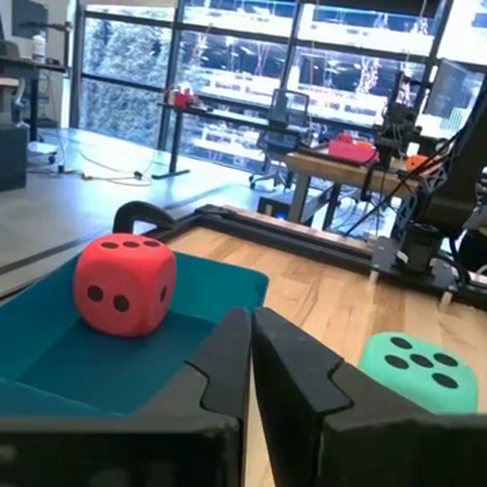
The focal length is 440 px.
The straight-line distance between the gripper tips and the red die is 30.1cm.
